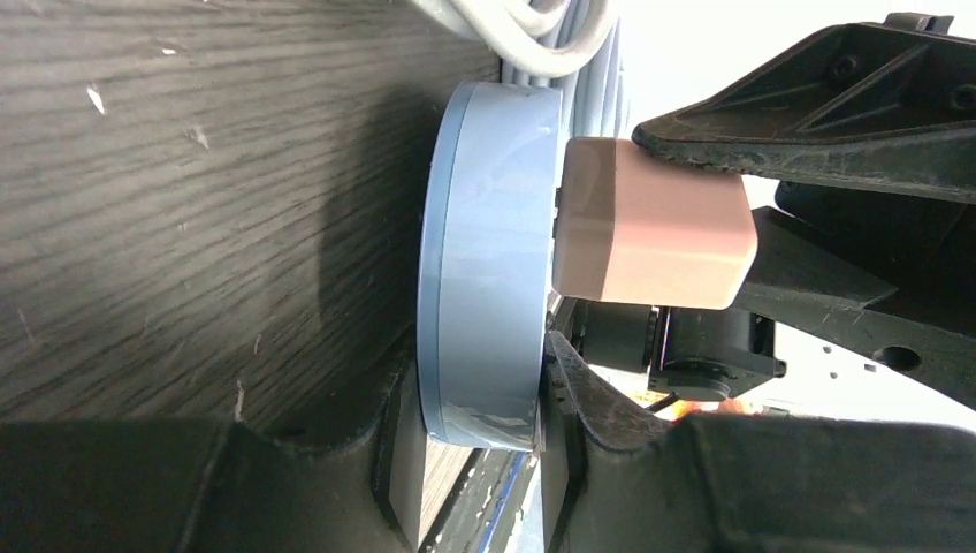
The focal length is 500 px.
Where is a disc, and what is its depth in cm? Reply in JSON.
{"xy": [486, 247], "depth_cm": 10.4}
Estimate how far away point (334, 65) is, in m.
0.108
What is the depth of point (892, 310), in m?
0.129
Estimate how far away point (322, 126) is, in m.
0.107
